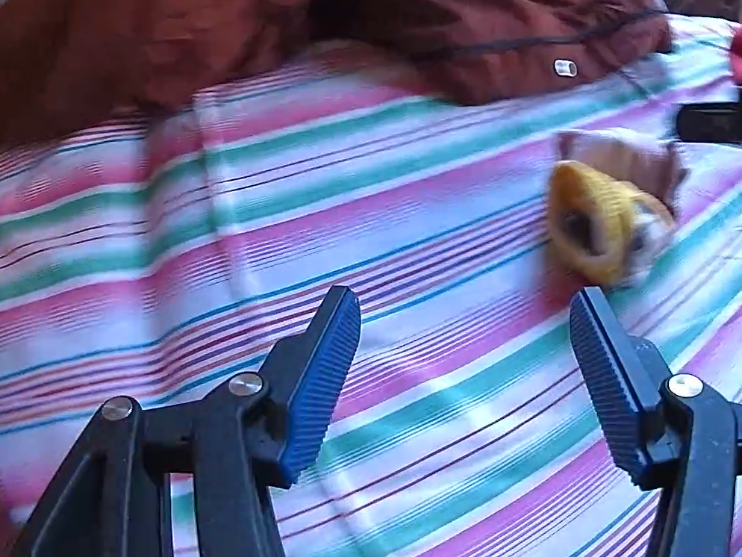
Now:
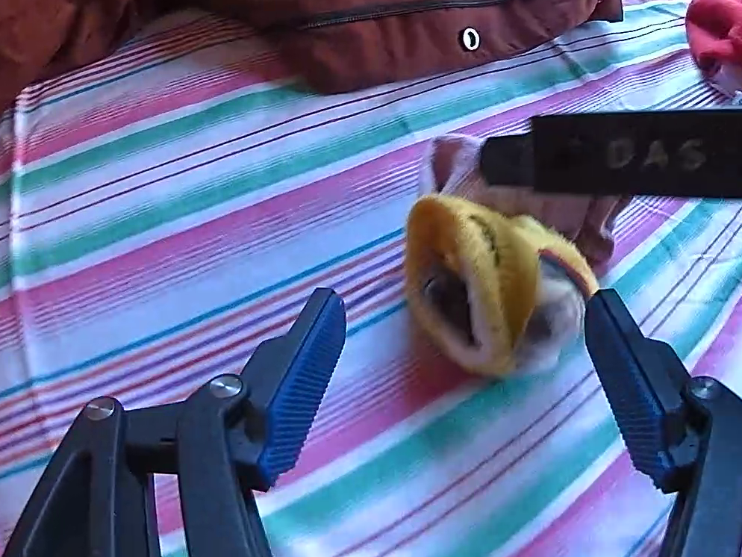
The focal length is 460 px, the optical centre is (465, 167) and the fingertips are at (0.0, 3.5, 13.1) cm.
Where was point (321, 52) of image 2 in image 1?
[461, 75]
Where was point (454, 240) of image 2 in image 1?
[582, 189]
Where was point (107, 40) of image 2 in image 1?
[279, 56]
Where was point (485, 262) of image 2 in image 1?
[602, 201]
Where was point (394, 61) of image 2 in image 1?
[513, 83]
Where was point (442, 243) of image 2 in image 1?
[572, 193]
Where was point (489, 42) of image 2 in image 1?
[577, 70]
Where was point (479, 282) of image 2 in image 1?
[599, 213]
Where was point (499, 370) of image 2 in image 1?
[614, 275]
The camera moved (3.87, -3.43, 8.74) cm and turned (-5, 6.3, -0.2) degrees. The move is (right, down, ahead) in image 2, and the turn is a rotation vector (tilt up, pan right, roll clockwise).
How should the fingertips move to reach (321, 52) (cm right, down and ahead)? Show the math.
Same point in image 1: (461, 75)
Lens distortion: too large to triangulate
Depth by eye ≈ 22.9 cm
Right of the camera ≈ -7.6 cm
Down from the camera ≈ -6.1 cm
From the fingertips = (right, down, depth) - fingertips = (-7.6, -6.1, 22.9) - (0.0, 3.5, 13.1) = (-7.6, -9.6, 9.8) cm
Between the fingers? no
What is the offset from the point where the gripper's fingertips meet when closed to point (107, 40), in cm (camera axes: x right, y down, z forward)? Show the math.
Same point in image 1: (279, 56)
Lens distortion: too large to triangulate
Depth by eye ≈ 19.5 cm
Right of the camera ≈ -20.3 cm
Down from the camera ≈ -7.2 cm
From the fingertips = (right, down, depth) - fingertips = (-20.3, -7.2, 19.5) - (0.0, 3.5, 13.1) = (-20.3, -10.7, 6.4) cm
Between the fingers? no
